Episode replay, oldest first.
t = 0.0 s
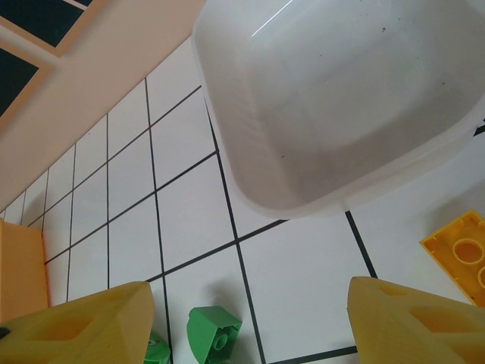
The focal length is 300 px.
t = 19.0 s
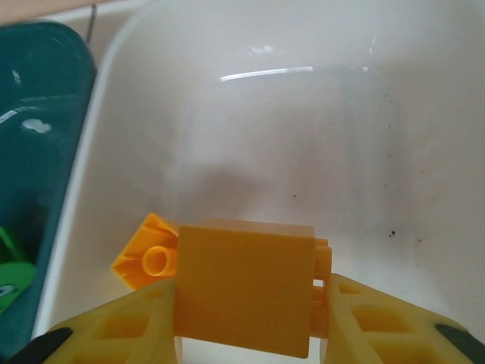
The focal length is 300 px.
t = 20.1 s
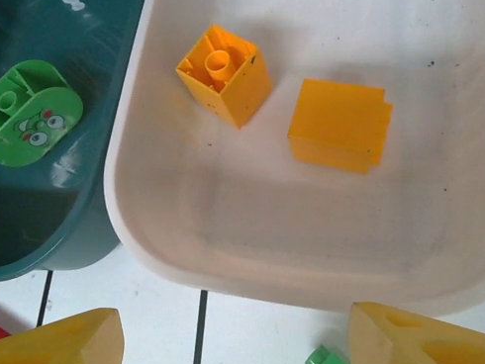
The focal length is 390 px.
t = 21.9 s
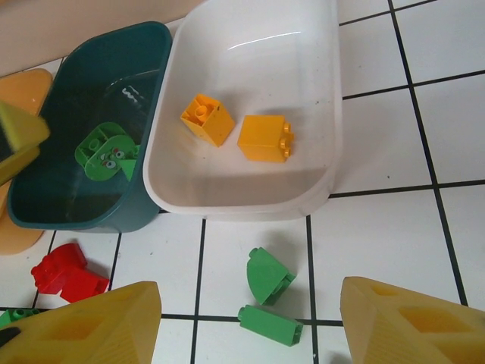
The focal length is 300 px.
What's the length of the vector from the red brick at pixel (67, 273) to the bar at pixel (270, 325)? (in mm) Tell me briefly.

Estimated: 223 mm.

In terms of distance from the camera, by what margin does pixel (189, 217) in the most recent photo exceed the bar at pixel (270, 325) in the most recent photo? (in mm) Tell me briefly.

93 mm more distance.

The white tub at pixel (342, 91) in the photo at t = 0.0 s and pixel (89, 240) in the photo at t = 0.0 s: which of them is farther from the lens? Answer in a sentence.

Pixel (89, 240) in the photo at t = 0.0 s is deeper.

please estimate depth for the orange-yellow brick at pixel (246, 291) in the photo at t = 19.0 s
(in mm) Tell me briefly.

Roughly 79 mm from the viewpoint.

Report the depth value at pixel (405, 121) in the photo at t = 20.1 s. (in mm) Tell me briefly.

Depth: 207 mm.

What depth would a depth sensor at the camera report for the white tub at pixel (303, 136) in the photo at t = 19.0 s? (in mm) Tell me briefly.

175 mm.

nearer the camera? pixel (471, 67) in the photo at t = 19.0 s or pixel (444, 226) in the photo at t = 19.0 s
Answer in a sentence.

Pixel (471, 67) in the photo at t = 19.0 s is nearer.

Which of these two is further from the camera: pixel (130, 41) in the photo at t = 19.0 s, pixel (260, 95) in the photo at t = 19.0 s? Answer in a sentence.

The farther one is pixel (260, 95) in the photo at t = 19.0 s.

